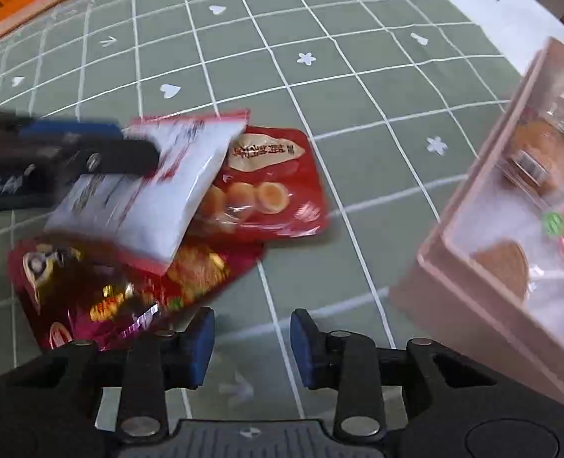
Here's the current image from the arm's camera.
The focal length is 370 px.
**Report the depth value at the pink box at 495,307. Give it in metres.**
~0.113m

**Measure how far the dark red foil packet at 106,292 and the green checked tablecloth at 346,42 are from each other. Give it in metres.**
~0.239m

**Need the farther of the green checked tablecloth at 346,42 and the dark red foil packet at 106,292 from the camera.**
the green checked tablecloth

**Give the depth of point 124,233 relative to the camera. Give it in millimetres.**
~148mm

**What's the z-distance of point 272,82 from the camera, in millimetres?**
~239mm

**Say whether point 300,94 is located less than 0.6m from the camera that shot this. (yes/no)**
yes

